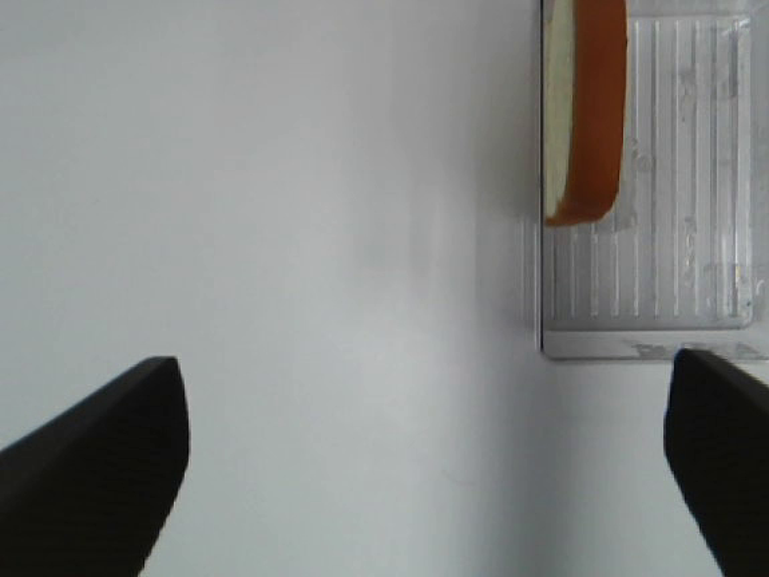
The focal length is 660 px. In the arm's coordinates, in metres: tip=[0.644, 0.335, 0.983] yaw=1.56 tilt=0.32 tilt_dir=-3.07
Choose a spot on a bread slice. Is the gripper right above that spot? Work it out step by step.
Bread slice: at (583, 64)
Where the gripper would land: (427, 262)
Gap right in the image ~ 0.056 m
Gap up in the image ~ 0.087 m
Image right, in the arm's axes = (cos(yaw), sin(yaw)) = (cos(1.56), sin(1.56)) = (0.011, 1.000)
Image up, in the arm's axes = (-sin(yaw), cos(yaw)) = (-1.000, 0.011)
Move = gap right * image right + gap up * image up = 0.056 * (0.011, 1.000) + 0.087 * (-1.000, 0.011) = (-0.086, 0.057) m
New position = tip + move = (0.644, 0.335) + (-0.086, 0.057) = (0.558, 0.392) m
Distance to move = sqrt((-0.086)**2 + 0.057**2) = 0.103 m
Lined up (within 0.02 m)? 0.103 >= 0.02, so no
